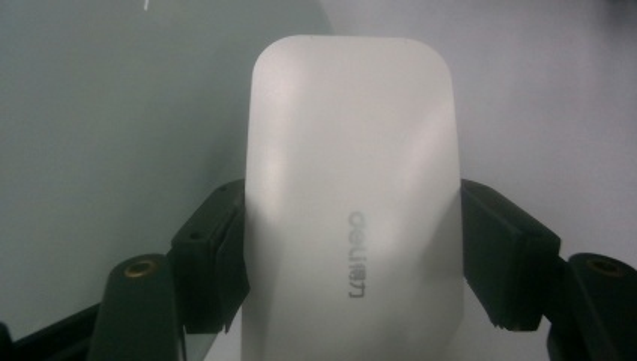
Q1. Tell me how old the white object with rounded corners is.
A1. I can't tell its age from the photo.

Q2. distance from camera to the surface at (374, 241)? Answer in a sentence.
A2. It's roughly 8.3 cm from the lens.

Q3. Please estimate how far the spot at (350, 203) lies from the surface at (428, 217). Tell me briefly.
A3. About 2.1 cm, straight-line.

Q4. What's the camera's distance to the surface at (206, 307)? Answer in a sentence.
A4. The camera is 6.8 cm from the surface at (206, 307).

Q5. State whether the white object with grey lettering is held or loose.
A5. It is held, clamped from both sides.

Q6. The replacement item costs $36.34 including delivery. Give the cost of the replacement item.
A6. The replacement item costs $36.34.

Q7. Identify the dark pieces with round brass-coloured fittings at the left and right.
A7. Gripper fingers

